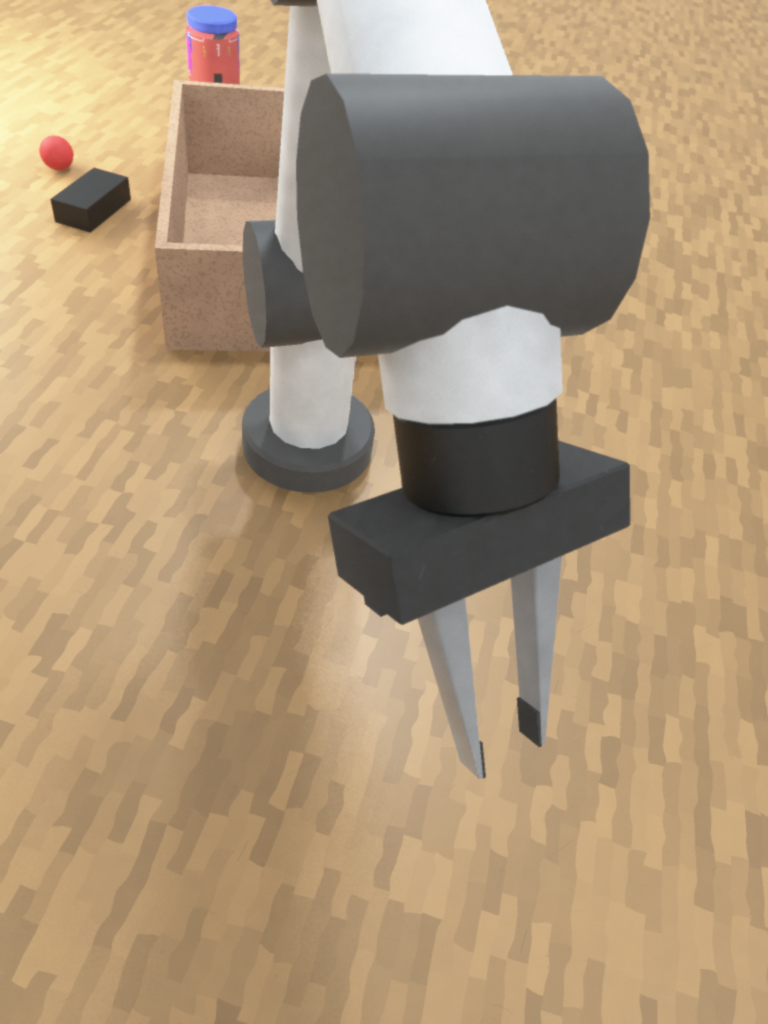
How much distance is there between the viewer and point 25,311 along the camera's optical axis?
0.855 meters

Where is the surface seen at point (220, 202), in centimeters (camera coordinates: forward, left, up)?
(105.0, 21.8, 41.3)

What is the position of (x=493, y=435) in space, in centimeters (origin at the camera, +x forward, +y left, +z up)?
(30.0, -4.2, 2.9)

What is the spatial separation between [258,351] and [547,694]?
22.70 inches

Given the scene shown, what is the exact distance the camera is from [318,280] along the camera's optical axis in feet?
1.012

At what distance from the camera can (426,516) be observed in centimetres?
32.4

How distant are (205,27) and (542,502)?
1039 millimetres

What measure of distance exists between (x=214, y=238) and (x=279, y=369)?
41.3 centimetres

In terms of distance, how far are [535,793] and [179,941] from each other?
0.838 feet

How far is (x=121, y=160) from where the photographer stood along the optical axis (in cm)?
109.9

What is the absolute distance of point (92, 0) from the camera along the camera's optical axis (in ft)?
4.886

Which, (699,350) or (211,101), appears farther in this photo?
(211,101)

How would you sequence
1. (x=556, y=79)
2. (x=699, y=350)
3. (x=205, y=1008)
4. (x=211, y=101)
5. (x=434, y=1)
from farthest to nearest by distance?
(x=211, y=101)
(x=699, y=350)
(x=205, y=1008)
(x=434, y=1)
(x=556, y=79)

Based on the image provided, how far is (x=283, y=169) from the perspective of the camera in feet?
1.732

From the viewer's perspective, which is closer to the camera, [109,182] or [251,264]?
[251,264]

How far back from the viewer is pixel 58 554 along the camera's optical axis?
652mm

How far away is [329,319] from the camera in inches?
11.85
